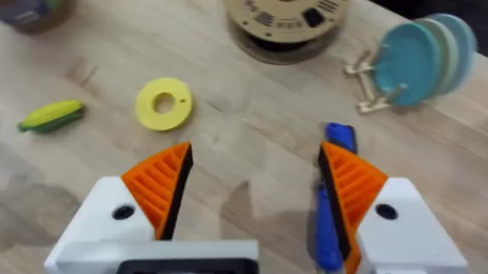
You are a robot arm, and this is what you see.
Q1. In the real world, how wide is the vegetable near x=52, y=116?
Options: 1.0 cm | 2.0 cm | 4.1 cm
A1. 4.1 cm

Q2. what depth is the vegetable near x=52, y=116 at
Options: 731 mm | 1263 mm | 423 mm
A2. 423 mm

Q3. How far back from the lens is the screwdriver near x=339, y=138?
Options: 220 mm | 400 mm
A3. 400 mm

